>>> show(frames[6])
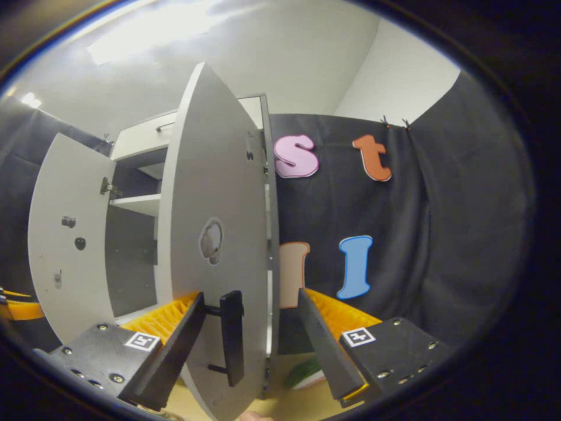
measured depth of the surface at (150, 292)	50.0 cm
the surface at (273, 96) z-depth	154.6 cm
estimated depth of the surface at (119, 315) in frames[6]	32.3 cm
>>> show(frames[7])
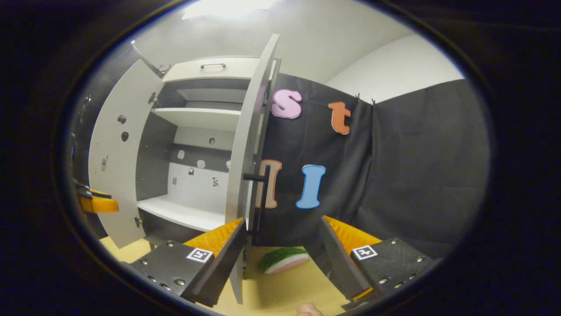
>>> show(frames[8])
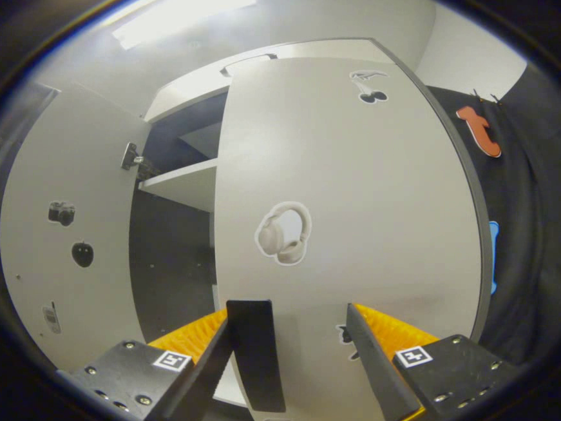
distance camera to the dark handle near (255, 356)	11.5 cm
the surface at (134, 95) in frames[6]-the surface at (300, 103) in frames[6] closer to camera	The surface at (134, 95) in frames[6]
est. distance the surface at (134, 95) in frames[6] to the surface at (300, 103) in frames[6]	161.0 cm
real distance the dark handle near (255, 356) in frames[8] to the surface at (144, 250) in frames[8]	28.8 cm
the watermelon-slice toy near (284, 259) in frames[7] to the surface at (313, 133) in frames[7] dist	83.0 cm
